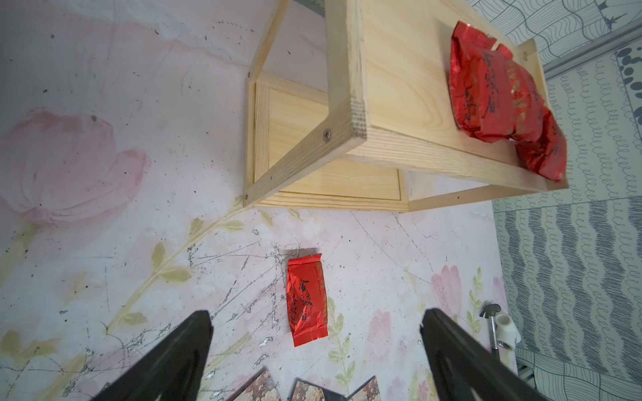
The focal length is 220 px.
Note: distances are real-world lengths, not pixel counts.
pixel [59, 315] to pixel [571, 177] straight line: 95.8 centimetres
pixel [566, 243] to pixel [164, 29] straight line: 92.1 centimetres
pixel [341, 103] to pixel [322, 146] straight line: 2.4 centimetres
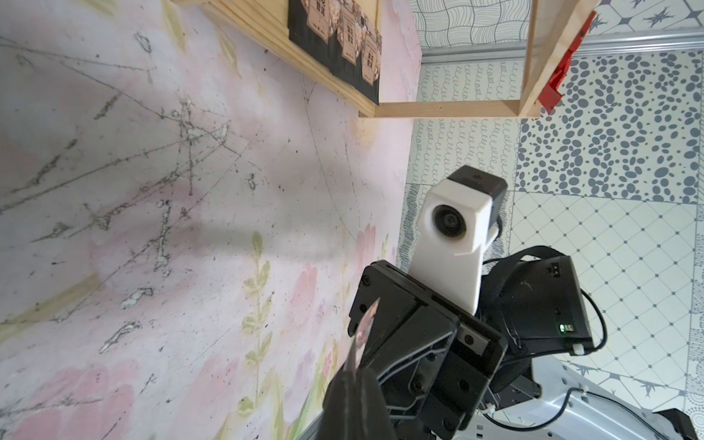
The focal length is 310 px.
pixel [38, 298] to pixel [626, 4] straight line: 95.1 centimetres
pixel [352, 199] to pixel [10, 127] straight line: 36.5 centimetres
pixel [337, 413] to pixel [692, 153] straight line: 93.9 centimetres
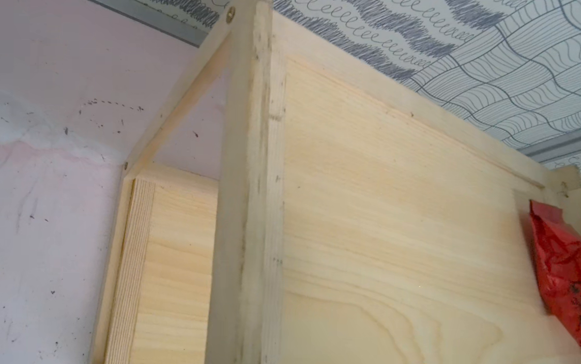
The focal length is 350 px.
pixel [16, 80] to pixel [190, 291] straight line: 22.8 centimetres
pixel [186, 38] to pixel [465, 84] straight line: 41.5 centimetres
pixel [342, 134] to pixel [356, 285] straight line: 6.6 centimetres
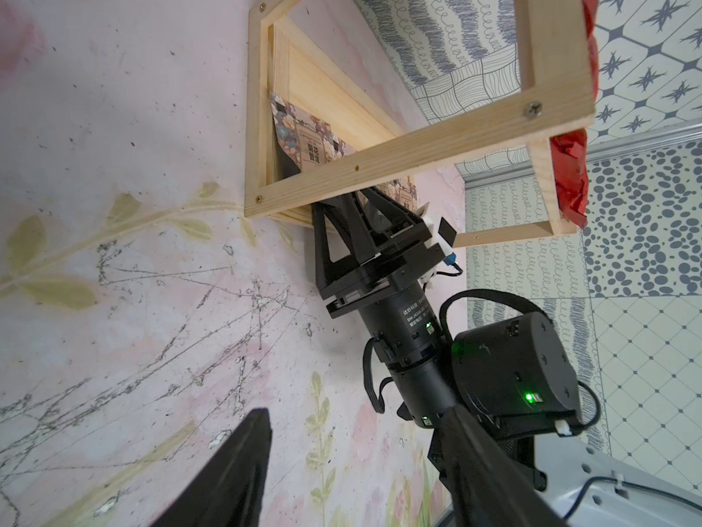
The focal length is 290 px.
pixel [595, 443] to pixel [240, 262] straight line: 79.7 centimetres
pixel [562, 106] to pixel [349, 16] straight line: 40.0 centimetres
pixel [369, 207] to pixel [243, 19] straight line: 19.1 centimetres
